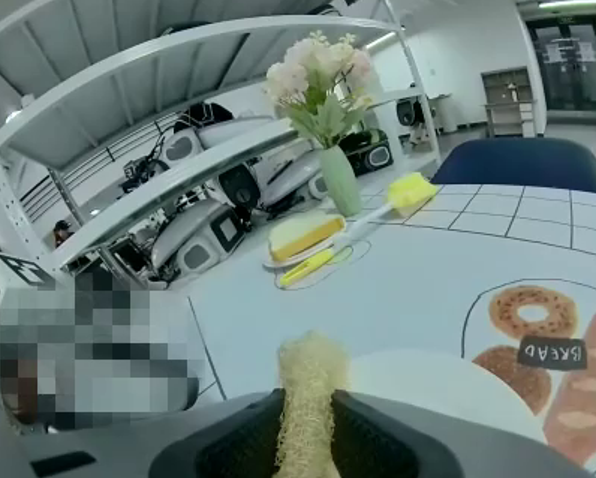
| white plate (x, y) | (461, 397) |
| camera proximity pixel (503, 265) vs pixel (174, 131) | Pixel (503, 265). |
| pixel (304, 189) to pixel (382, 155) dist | 593 millimeters. |
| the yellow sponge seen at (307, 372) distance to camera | 93 millimeters. |
